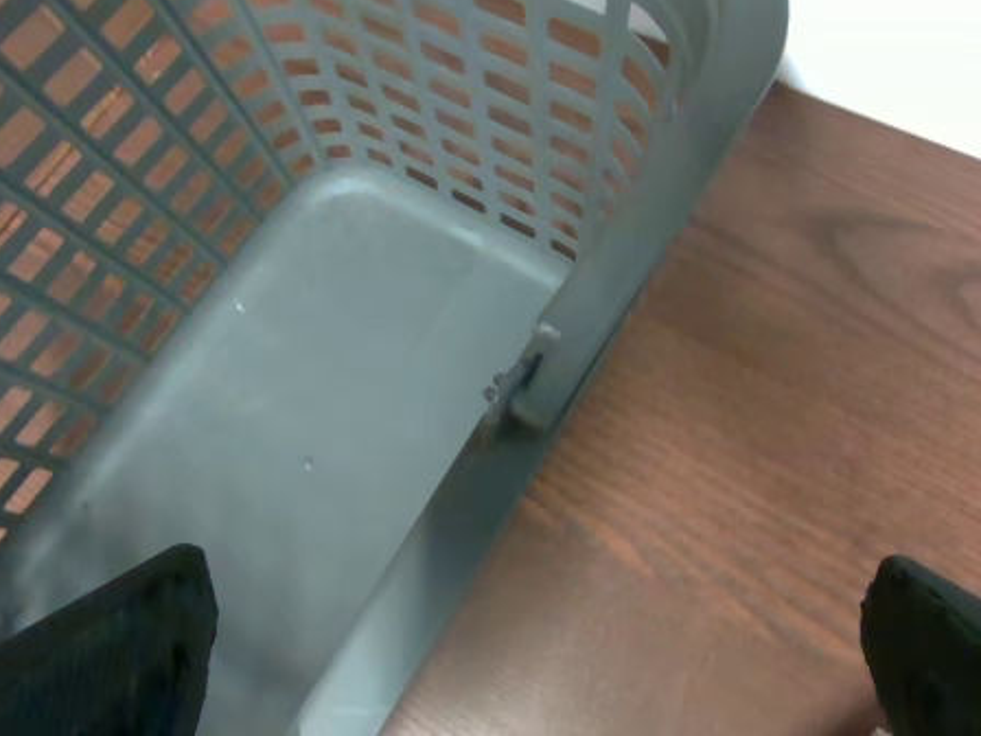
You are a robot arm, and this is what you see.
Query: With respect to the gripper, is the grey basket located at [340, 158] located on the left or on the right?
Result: Left, as far as I can tell.
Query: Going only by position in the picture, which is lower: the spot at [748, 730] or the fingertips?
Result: In the picture, the spot at [748, 730] appears lower than the fingertips.
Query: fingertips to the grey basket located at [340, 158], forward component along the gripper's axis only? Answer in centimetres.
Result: The grey basket located at [340, 158] is 38.9 centimetres ahead.
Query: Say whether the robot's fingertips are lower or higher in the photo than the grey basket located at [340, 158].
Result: In the photo, the robot's fingertips appear lower than the grey basket located at [340, 158].
